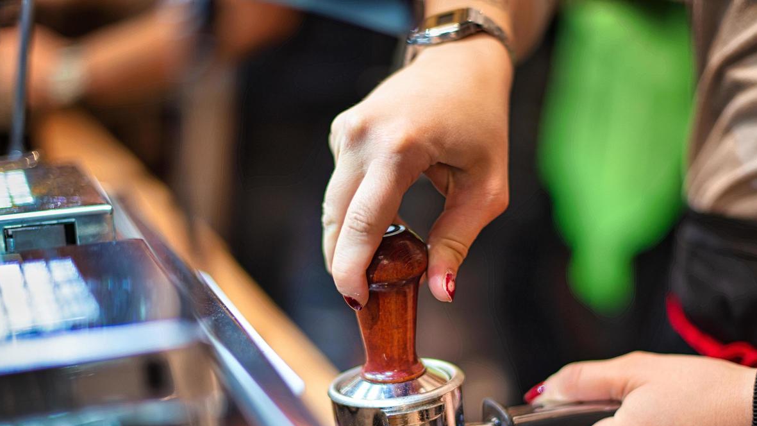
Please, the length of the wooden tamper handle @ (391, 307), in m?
0.072

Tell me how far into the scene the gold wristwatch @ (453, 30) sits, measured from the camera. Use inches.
22.7

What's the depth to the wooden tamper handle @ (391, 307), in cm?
51.2

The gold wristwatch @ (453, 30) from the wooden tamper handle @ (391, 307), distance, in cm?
16.1

